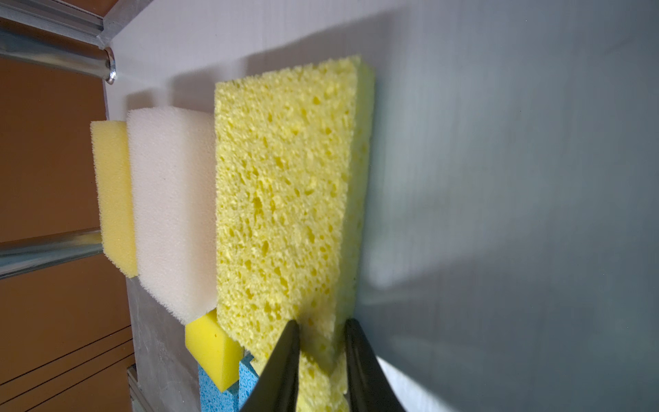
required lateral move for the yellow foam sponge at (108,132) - Left.
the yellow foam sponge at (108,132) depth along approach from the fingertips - 11.1 cm.
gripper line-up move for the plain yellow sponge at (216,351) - Left 11.1 cm and down 16.0 cm.
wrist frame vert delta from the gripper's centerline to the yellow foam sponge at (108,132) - Up 5.3 cm.
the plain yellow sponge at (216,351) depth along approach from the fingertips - 9.3 cm.
